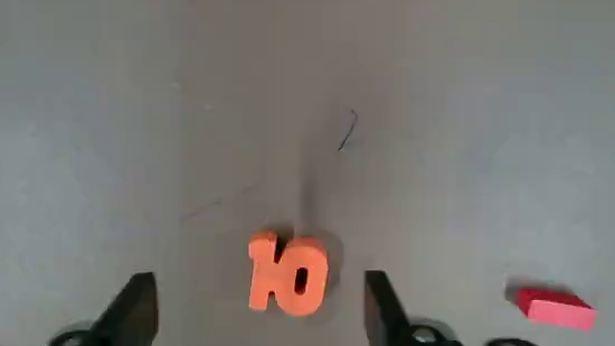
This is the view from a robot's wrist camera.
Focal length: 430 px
[request] Is the small smooth block @ column 563, row 309 more than 0.033 meters in width?
[A] No
[B] Yes
[reply] [A] No
[request] Depth of the small smooth block @ column 563, row 309 from the viewer?
[A] 0.294 meters
[B] 0.209 meters
[reply] [B] 0.209 meters
